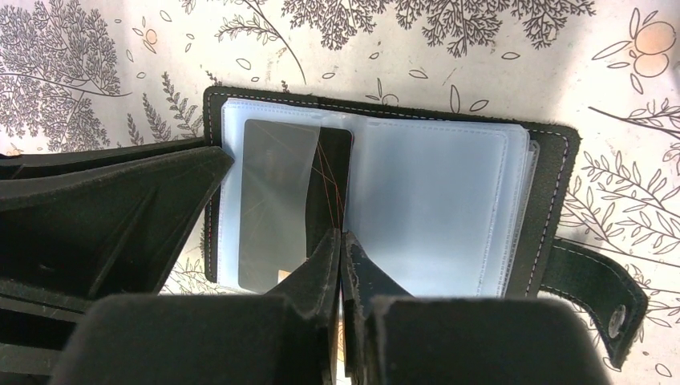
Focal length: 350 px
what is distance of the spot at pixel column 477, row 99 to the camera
129 millimetres

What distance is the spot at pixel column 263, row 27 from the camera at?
154 millimetres

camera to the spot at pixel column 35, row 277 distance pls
116 millimetres

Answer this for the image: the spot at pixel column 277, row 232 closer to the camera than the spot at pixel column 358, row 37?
nope

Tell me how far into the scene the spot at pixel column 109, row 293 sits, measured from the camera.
136 millimetres

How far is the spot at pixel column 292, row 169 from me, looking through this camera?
158 millimetres

